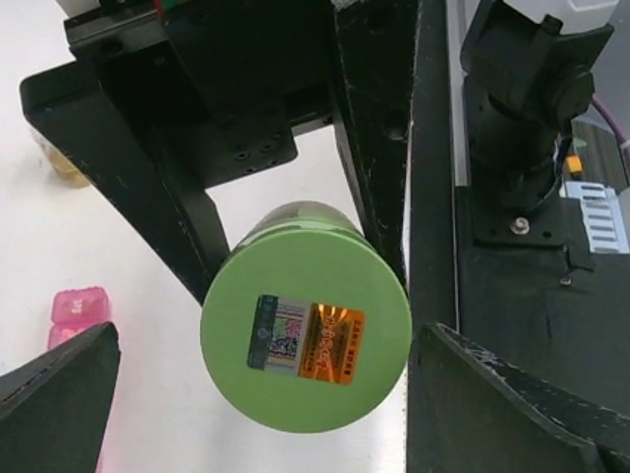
**ok so the point at (x=221, y=154) and the point at (x=131, y=429), which one is further away from the camera in this shot**
point at (x=131, y=429)

**distance the point at (x=221, y=154) and the point at (x=70, y=82)
Answer in centimetres. Digits only.**
7.3

**Nearer to camera: the point at (x=215, y=183), or the point at (x=531, y=264)?**
point at (x=215, y=183)

**farther from camera: the point at (x=454, y=28) than the point at (x=593, y=159)?**
Yes.

